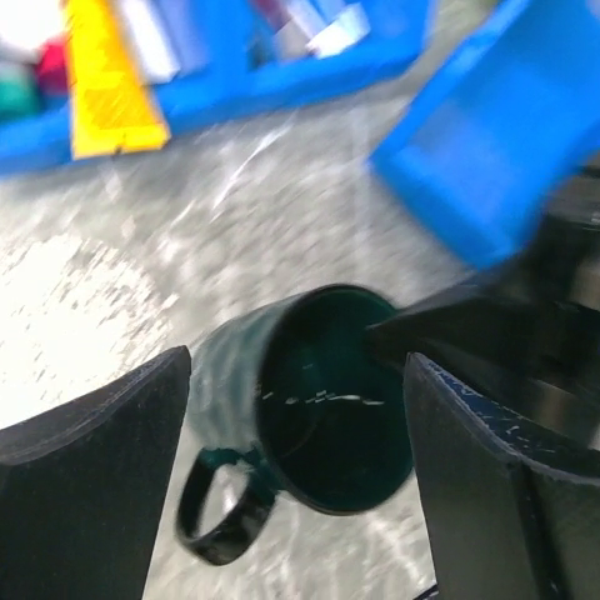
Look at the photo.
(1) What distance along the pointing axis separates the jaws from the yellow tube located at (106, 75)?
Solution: approx. 18.5 centimetres
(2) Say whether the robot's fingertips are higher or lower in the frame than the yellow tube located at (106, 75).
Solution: lower
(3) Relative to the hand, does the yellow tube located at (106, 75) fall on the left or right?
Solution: left
